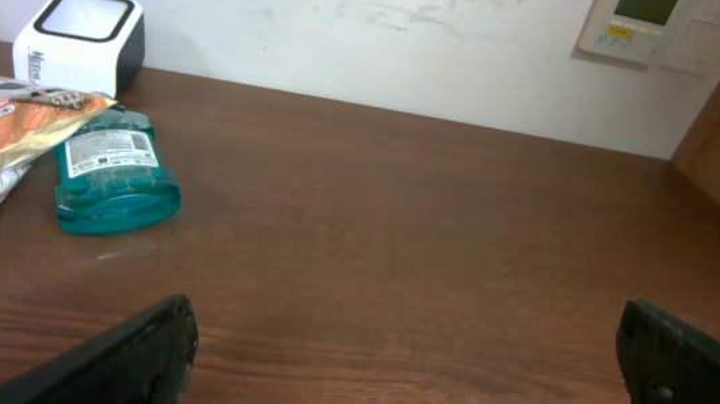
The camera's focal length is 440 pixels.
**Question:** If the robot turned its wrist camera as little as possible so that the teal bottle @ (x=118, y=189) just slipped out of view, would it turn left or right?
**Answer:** Right.

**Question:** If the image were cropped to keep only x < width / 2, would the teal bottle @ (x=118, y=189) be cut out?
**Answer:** No.

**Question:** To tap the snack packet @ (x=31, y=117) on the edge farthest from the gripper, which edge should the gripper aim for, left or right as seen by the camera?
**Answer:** Left.

